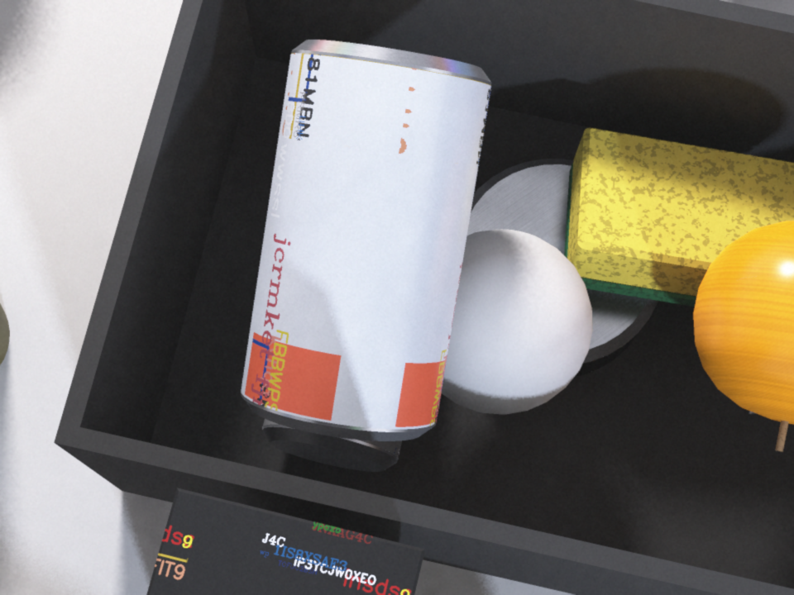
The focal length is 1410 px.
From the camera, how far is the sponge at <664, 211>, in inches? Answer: Approx. 20.5 inches.
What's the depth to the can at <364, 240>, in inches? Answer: Approx. 17.1 inches.
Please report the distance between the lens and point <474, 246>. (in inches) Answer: Approx. 19.4 inches.
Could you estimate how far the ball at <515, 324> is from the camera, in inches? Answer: Approx. 18.8 inches.
